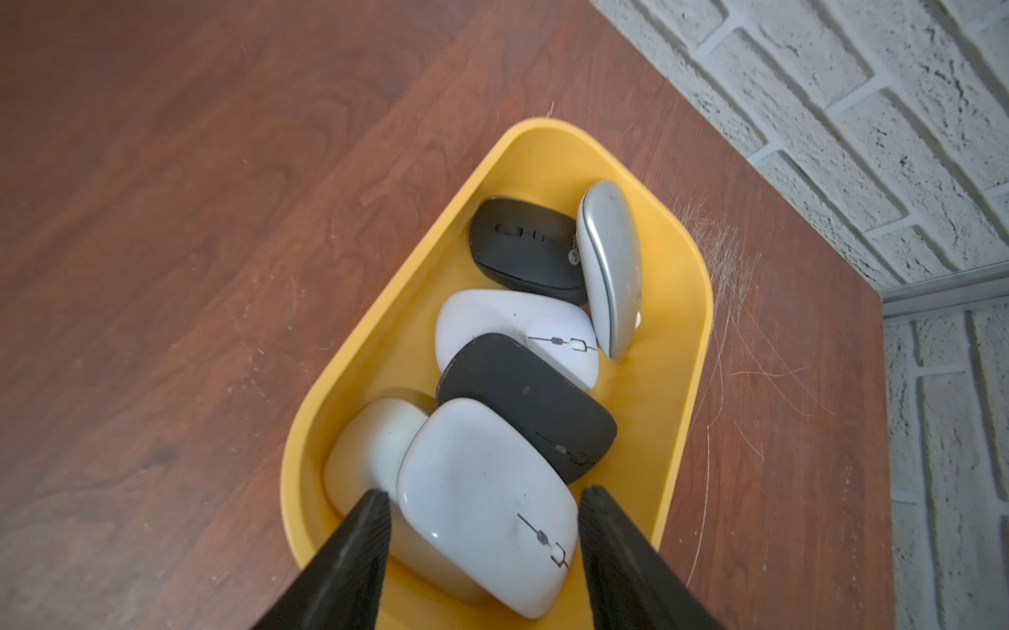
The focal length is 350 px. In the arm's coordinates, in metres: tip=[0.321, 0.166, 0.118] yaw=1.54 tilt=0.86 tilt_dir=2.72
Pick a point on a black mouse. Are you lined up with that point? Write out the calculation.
Black mouse: pixel (495, 373)
Spot straight below the gripper: (432, 483)
Gap right in the image: about 0.035 m
Gap up in the image: about 0.047 m
Image right, in the arm's axes = (cos(yaw), sin(yaw)) = (cos(1.54), sin(1.54)) = (0.031, 1.000)
Image up, in the arm's axes = (-sin(yaw), cos(yaw)) = (-1.000, 0.031)
Move = gap right * image right + gap up * image up = 0.035 * (0.031, 1.000) + 0.047 * (-1.000, 0.031) = (-0.046, 0.036) m
Target = tip + move = (0.321, 0.166) + (-0.046, 0.036) = (0.275, 0.202) m
Length of the move = sqrt((-0.046)^2 + 0.036^2) = 0.058 m
Lined up (within 0.02 m)? 0.058 >= 0.02, so no
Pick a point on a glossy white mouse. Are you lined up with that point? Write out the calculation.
Glossy white mouse: pixel (548, 324)
Spot straight below the gripper: (432, 483)
Gap right in the image: about 0.075 m
Gap up in the image: about 0.078 m
Image right, in the arm's axes = (cos(yaw), sin(yaw)) = (cos(1.54), sin(1.54)) = (0.031, 1.000)
Image up, in the arm's axes = (-sin(yaw), cos(yaw)) = (-1.000, 0.031)
Move = gap right * image right + gap up * image up = 0.075 * (0.031, 1.000) + 0.078 * (-1.000, 0.031) = (-0.076, 0.077) m
Target = tip + move = (0.321, 0.166) + (-0.076, 0.077) = (0.245, 0.243) m
Length of the move = sqrt((-0.076)^2 + 0.077^2) = 0.108 m
Lined up (within 0.02 m)? 0.108 >= 0.02, so no
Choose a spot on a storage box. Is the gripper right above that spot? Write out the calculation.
Storage box: pixel (544, 163)
Spot straight below the gripper: (432, 483)
Gap right in the image: about 0.066 m
Gap up in the image: about 0.174 m
Image right, in the arm's axes = (cos(yaw), sin(yaw)) = (cos(1.54), sin(1.54)) = (0.031, 1.000)
Image up, in the arm's axes = (-sin(yaw), cos(yaw)) = (-1.000, 0.031)
Move = gap right * image right + gap up * image up = 0.066 * (0.031, 1.000) + 0.174 * (-1.000, 0.031) = (-0.172, 0.071) m
Target = tip + move = (0.321, 0.166) + (-0.172, 0.071) = (0.149, 0.237) m
Length of the move = sqrt((-0.172)^2 + 0.071^2) = 0.186 m
Lined up (within 0.02 m)? 0.186 >= 0.02, so no
